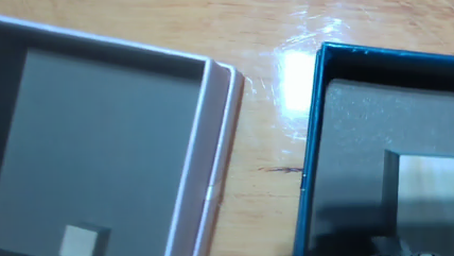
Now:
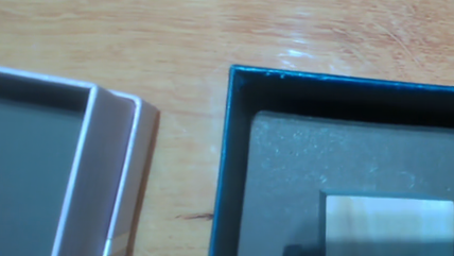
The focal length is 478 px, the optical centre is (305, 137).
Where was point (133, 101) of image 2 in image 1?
[229, 70]
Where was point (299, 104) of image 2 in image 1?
[371, 74]
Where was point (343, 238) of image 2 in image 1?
[413, 194]
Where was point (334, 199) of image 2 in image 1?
[406, 158]
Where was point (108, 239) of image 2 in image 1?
[210, 186]
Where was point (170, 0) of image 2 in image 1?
out of view
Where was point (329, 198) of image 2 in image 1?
[401, 157]
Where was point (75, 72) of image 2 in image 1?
[172, 42]
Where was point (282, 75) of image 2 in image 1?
[366, 52]
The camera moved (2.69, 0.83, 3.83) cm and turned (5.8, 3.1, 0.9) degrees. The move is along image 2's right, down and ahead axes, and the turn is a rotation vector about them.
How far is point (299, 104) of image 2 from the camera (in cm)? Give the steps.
Match in image 1: (371, 74)
Lens distortion: small
Corrected for the turn = (371, 74) rotated by (-5.8, -3.1, -0.9) degrees = (344, 122)
Disparity in x = 344 - 299 = 45 px
Pixels from centre = 344 - 305 = 39 px
Depth = (focal length × move right - pixels from centre × move ahead) / disparity = (478 × 2.69 - 39 × 3.83) / 45 = (1285.82 - 149.37) / 45 = 1136.45 / 45 = 25.3 cm
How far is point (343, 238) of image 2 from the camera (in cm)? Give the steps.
Match in image 1: (413, 194)
Lens distortion: small
Corrected for the turn = (413, 194) rotated by (-5.8, -3.1, -0.9) degrees = (389, 241)
Disparity in x = 389 - 343 = 46 px
Pixels from centre = 389 - 305 = 84 px
Depth = (focal length × move right - pixels from centre × move ahead) / disparity = (478 × 2.69 - 84 × 3.83) / 46 = (1285.82 - 321.72) / 46 = 964.1 / 46 = 21.0 cm
